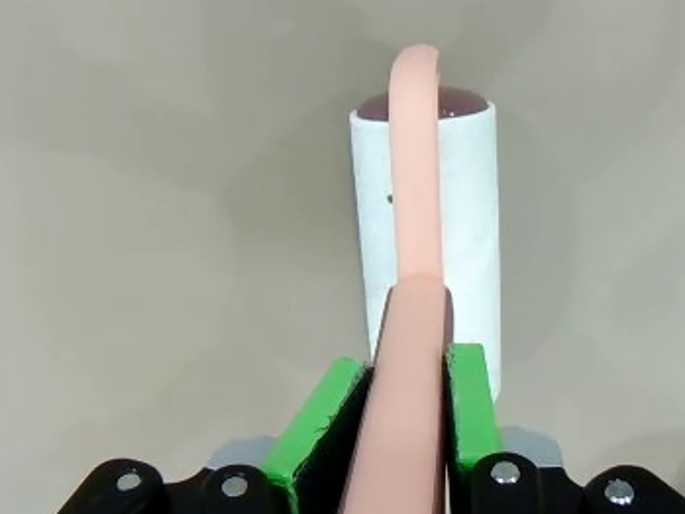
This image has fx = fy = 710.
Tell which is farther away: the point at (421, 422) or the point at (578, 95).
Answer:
The point at (578, 95) lies farther out.
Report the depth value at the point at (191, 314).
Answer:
10.1 in.
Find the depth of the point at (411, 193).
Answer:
Its depth is about 7.0 in.
